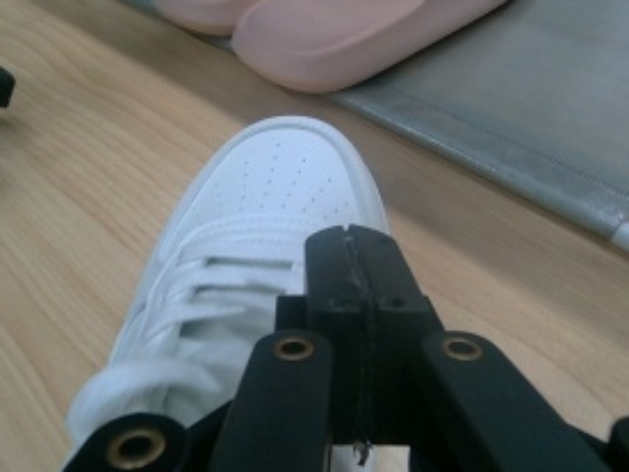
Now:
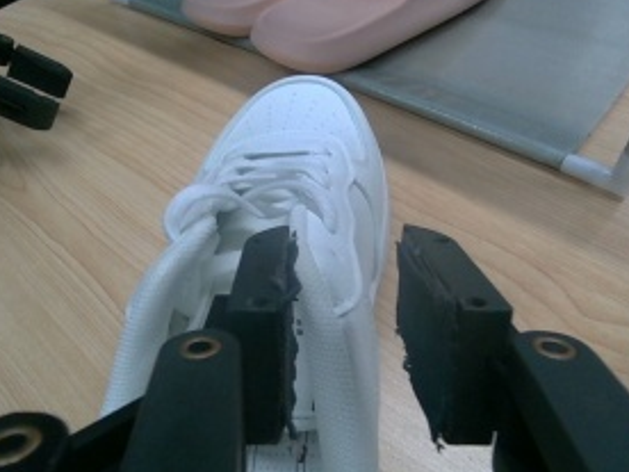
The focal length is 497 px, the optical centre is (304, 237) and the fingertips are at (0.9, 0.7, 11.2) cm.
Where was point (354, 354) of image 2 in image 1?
out of view
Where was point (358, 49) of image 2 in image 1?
[362, 63]
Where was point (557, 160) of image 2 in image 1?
[607, 230]
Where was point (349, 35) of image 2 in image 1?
[351, 47]
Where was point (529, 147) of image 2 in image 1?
[573, 209]
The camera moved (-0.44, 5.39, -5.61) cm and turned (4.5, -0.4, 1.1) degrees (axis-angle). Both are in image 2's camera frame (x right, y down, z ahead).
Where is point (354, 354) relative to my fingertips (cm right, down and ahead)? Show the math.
In image 1: out of view, so can't triangulate
Depth ≈ 12.2 cm
Right of the camera = (x − centre x) × depth / focal length = (354 − 304) × 12.2 / 497 = 1.2 cm
Down from the camera = (y − centre y) × depth / focal length = (354 − 237) × 12.2 / 497 = 2.9 cm
From the fingertips = (right, down, depth) − fingertips = (1.2, 2.9, 12.2) − (0.9, 0.7, 11.2) = (0.3, 2.2, 1.0) cm
Would the fingertips close on that exact spot? no
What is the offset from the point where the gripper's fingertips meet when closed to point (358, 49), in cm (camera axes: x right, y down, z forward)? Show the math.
In image 1: (362, 63)
Lens distortion: small
Without the rotation = (362, 63) rotated by (-4.5, 0.4, -1.1) degrees = (361, 105)
Parallax in y = 105 − 49 = 56 px
Pixels from centre = 105 − 237 = -132 px
Depth = (focal length × move down − pixels from centre × move ahead) / parallax = (497 × 5.39 − (-132) × (-5.61)) / 56 = (2678.83 − 740.52) / 56 = 1938.31 / 56 = 34.6 cm
Right of the camera = (x − centre x) × depth / focal length = (358 − 304) × 34.6 / 497 = 3.8 cm
Down from the camera = (y − centre y) × depth / focal length = (49 − 237) × 34.6 / 497 = -13.1 cm
From the fingertips = (right, down, depth) − fingertips = (3.8, -13.1, 34.6) − (0.9, 0.7, 11.2) = (2.9, -13.8, 23.4) cm
Would the fingertips close on that exact spot? no
